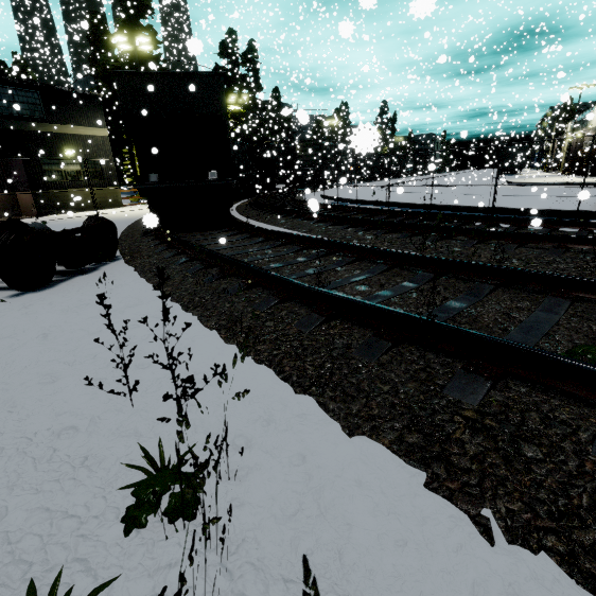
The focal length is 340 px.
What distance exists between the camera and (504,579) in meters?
1.37

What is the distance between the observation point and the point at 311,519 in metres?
1.63

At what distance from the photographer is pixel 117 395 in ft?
7.87

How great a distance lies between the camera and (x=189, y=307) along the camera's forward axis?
14.5ft

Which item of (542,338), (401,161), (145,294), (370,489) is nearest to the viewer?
(370,489)

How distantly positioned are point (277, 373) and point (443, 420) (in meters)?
1.29

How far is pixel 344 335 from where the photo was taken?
10.4 ft

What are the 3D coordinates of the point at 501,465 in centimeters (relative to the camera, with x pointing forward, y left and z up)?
(182, -107, -88)

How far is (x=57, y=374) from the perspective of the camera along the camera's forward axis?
2.97m

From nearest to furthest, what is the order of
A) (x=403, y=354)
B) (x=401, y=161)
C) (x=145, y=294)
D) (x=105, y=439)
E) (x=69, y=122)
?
(x=105, y=439) < (x=403, y=354) < (x=145, y=294) < (x=69, y=122) < (x=401, y=161)

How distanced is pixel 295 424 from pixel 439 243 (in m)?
5.97

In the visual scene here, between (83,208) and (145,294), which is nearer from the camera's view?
(145,294)

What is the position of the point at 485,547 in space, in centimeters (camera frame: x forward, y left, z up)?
(148, -80, -107)

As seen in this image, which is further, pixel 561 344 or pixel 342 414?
pixel 561 344

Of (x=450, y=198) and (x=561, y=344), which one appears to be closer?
(x=561, y=344)

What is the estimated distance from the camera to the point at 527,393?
2.26m

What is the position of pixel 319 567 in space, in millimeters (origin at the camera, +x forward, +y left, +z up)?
(1416, -89, -1119)

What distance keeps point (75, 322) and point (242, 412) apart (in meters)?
2.92

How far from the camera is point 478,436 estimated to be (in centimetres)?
199

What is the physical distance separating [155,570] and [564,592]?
1601 mm

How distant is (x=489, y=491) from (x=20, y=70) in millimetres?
46153

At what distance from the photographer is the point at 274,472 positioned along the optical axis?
1.89 m

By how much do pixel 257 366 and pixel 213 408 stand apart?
622mm
